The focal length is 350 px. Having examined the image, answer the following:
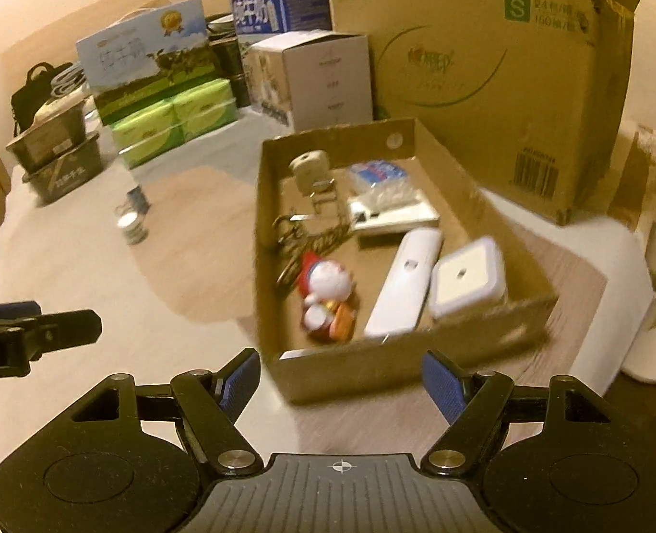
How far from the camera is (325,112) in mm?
469

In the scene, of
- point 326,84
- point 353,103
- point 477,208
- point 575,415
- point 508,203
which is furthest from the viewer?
point 353,103

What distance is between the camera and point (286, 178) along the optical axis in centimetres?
48.8

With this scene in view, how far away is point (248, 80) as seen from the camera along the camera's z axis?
69.1 cm

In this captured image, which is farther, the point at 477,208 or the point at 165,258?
the point at 165,258

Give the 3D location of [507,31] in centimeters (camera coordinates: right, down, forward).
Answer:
(18.1, -24.2, 27.5)

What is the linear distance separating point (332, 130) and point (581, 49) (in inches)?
12.68

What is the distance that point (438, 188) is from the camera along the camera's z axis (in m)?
0.425

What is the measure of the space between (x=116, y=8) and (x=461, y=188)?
70.94 inches

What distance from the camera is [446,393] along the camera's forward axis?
10.2 cm

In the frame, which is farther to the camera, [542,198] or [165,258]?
[165,258]

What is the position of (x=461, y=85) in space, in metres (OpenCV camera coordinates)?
(0.156, -0.215, 0.365)

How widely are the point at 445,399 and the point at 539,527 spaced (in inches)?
2.65

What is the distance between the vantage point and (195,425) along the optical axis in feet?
0.221

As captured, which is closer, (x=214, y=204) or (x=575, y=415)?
(x=575, y=415)

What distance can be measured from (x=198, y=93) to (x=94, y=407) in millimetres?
708

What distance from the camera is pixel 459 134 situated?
16.14 inches

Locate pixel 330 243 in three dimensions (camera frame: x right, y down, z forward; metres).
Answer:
(0.003, -0.024, 0.375)

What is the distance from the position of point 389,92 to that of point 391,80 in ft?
0.070

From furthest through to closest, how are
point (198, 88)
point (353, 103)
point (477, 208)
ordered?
point (198, 88) → point (353, 103) → point (477, 208)

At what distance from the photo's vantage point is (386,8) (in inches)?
14.91

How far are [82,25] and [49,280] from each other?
151.1cm

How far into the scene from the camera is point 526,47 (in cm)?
27.0
